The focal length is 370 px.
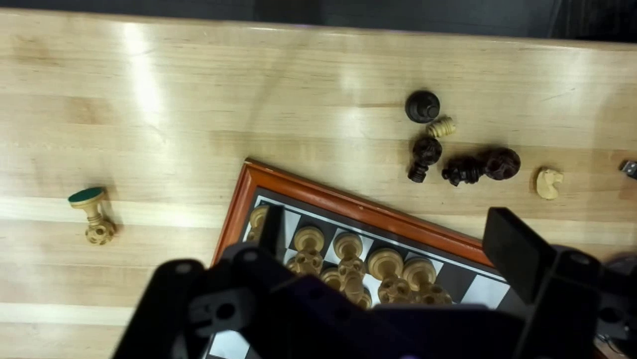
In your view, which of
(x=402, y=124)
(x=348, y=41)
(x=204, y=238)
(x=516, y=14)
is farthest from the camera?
(x=516, y=14)

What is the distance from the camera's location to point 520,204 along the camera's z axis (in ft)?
1.270

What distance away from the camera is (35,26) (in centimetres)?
31.8

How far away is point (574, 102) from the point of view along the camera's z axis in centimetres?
35.4

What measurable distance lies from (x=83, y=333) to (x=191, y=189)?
0.226 meters

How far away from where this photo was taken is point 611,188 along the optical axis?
1.258ft

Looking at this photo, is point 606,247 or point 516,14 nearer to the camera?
point 606,247

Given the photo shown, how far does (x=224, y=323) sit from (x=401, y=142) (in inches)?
11.22

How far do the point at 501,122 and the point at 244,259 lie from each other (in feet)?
1.081

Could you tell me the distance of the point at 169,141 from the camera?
1.151 ft

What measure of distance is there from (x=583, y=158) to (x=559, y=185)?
34 mm

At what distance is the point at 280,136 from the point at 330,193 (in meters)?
0.075

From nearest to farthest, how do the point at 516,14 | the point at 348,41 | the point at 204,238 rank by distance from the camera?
the point at 348,41 → the point at 204,238 → the point at 516,14

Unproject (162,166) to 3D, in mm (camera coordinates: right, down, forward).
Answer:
(-153, -13, 358)

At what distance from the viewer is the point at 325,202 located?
1.195ft

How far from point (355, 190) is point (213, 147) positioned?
0.148 metres

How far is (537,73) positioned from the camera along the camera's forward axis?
34.5cm

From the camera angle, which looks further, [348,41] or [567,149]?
[567,149]

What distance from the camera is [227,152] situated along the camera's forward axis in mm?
357

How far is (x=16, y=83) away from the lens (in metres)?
0.330

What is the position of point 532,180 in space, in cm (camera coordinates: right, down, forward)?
(22.1, 0.0, 37.9)

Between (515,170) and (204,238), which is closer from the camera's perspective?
(515,170)

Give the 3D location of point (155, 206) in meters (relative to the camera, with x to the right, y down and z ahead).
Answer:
(-0.167, 0.027, 0.371)
